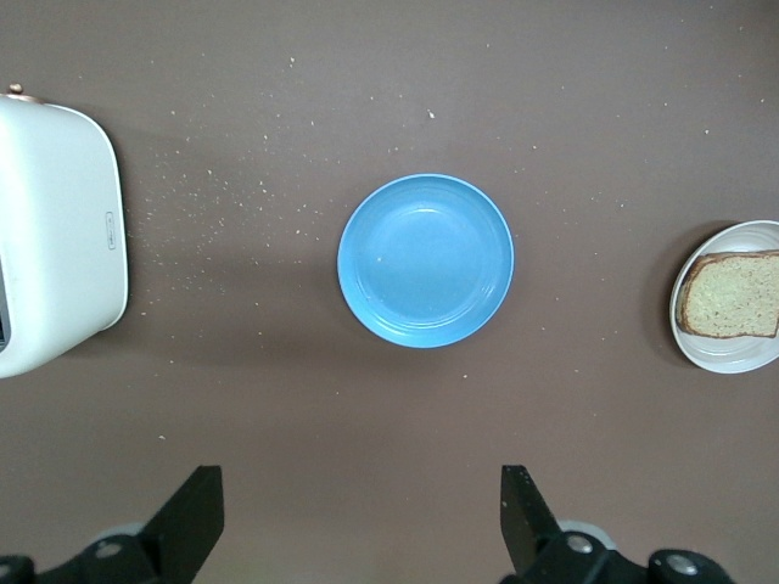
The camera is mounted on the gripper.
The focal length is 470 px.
What is the position of the slice in centimeters, measured from the camera along the axes x right, y down, z forward? (42.4, -0.3, 59.2)
camera frame is x right, y down, z forward. where is the white toaster, in centimeters? (-27.5, -3.9, 39.0)
